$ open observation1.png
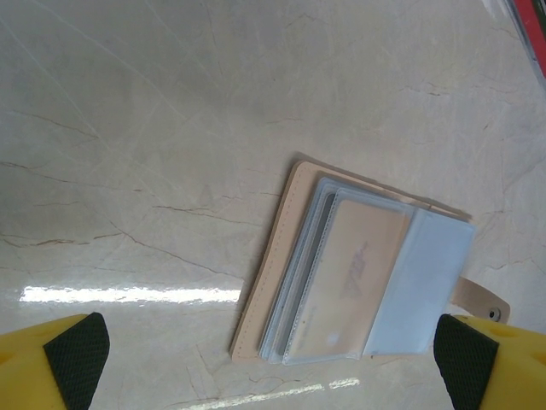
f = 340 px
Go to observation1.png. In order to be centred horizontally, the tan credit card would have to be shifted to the left.
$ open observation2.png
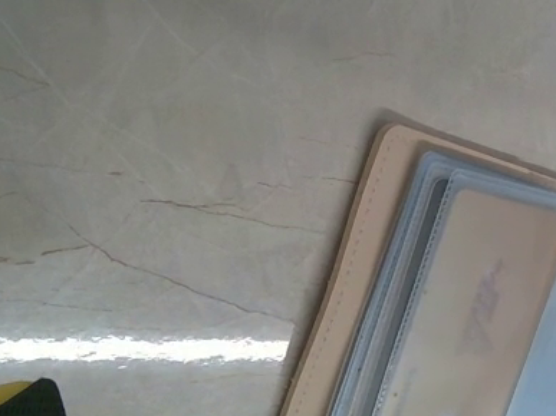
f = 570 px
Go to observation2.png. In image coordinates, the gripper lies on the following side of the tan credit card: left.
